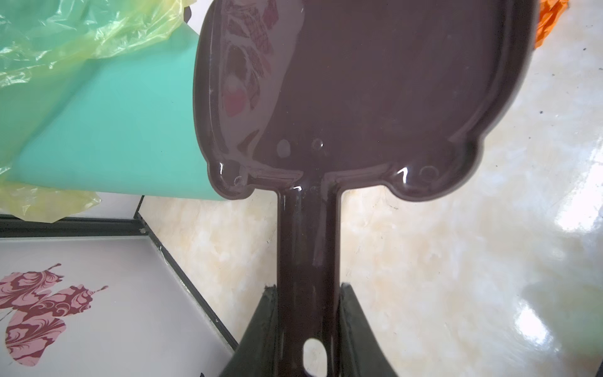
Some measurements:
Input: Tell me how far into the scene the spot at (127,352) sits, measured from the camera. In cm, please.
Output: 30.9 cm
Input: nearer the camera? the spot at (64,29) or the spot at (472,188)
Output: The spot at (64,29)
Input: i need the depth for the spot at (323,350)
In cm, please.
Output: 6.1 cm
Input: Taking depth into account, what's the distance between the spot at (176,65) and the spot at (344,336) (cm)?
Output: 23.4 cm
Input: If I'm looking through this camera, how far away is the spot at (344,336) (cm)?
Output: 6.1 cm
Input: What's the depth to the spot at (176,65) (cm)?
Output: 19.4 cm
